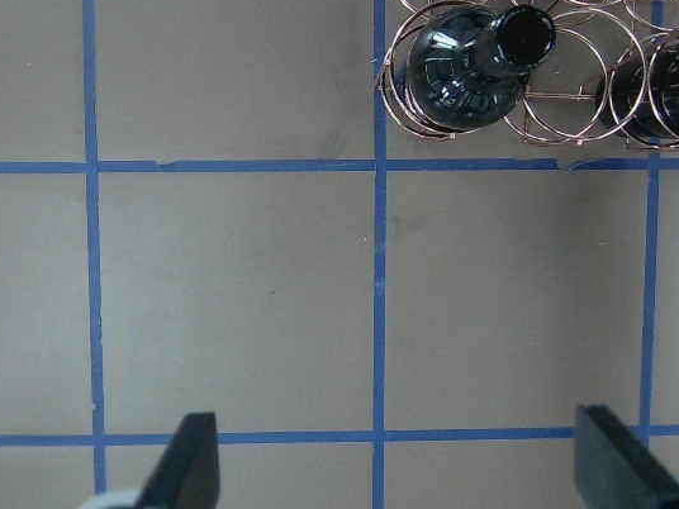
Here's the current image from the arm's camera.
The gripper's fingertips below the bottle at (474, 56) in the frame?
yes

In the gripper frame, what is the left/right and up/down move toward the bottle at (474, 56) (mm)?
50 millimetres to the right; 120 millimetres up

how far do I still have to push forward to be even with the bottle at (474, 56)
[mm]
about 141 millimetres

